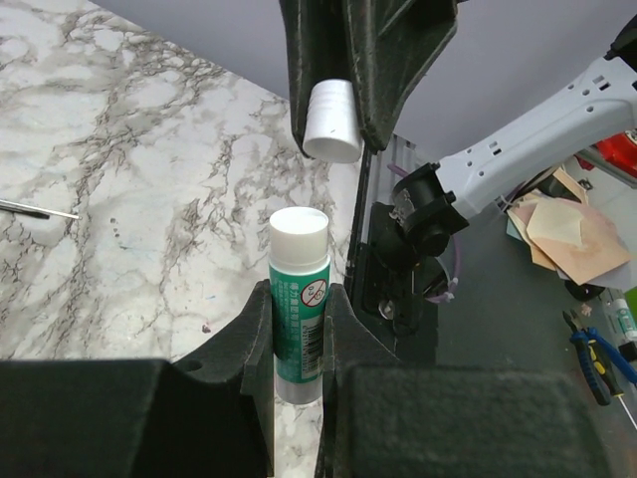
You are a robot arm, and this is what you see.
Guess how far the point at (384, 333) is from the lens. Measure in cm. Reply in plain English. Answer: The camera sees the point at (384, 333) at a depth of 48.0 centimetres.
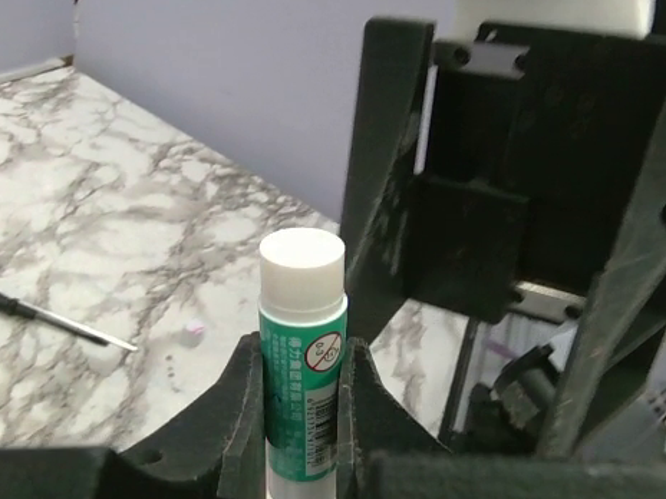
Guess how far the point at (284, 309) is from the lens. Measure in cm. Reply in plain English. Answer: The camera sees the point at (284, 309) at a depth of 11.3 centimetres.
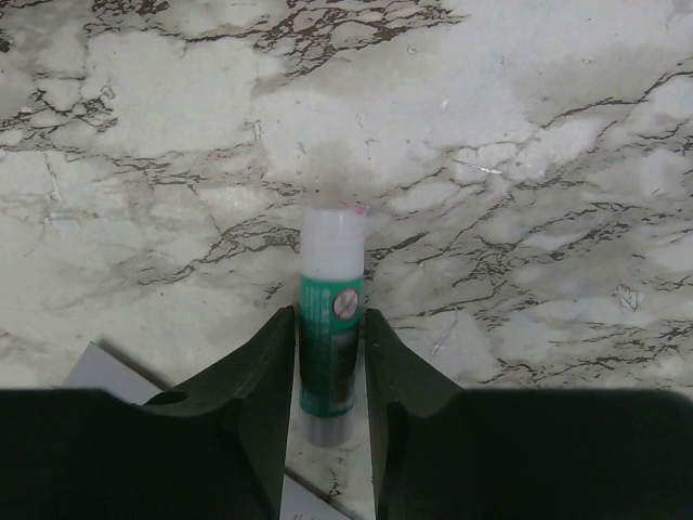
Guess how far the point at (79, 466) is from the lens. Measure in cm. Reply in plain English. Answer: The camera sees the point at (79, 466) at a depth of 3.4 centimetres.
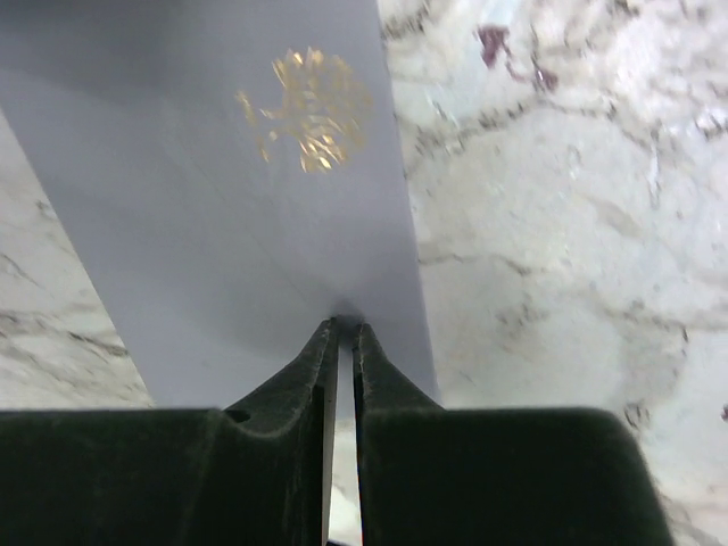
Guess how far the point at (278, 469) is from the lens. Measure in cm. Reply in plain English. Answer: The camera sees the point at (278, 469) at a depth of 6.1 centimetres.
